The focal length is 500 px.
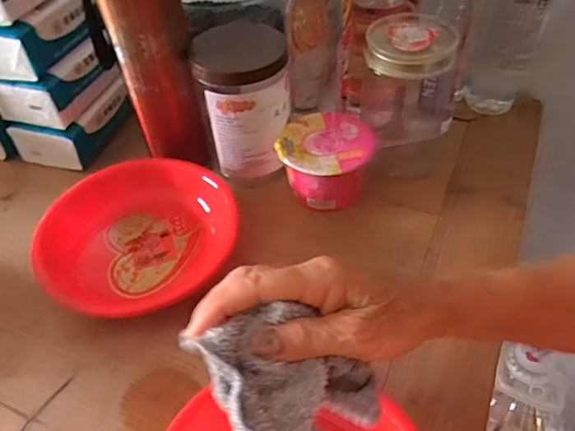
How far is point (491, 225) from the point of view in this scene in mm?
540

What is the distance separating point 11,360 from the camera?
0.438 m

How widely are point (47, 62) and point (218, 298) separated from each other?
0.387 m

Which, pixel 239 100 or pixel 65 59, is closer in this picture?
pixel 239 100

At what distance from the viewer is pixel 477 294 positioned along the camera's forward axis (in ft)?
0.942

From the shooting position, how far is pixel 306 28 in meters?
0.517

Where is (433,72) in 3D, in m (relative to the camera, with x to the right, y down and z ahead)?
(0.136, -0.133, 0.464)

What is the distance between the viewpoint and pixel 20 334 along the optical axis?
455 mm

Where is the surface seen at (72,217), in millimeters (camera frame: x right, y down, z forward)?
(-209, 2, 487)

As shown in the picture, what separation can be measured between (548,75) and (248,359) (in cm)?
54.1

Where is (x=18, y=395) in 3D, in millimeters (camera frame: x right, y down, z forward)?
(-224, 150, 417)

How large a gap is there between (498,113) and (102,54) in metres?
0.473

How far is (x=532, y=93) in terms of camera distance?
2.082 feet

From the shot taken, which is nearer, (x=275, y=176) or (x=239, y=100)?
(x=239, y=100)

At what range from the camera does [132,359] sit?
0.431 metres

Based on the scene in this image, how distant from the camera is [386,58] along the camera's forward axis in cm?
46.2

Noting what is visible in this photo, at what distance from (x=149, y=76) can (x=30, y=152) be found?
20.3 cm

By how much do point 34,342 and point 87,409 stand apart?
0.089 metres

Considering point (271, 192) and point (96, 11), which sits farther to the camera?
point (271, 192)

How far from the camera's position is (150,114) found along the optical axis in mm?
536

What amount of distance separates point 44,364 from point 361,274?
0.312 metres
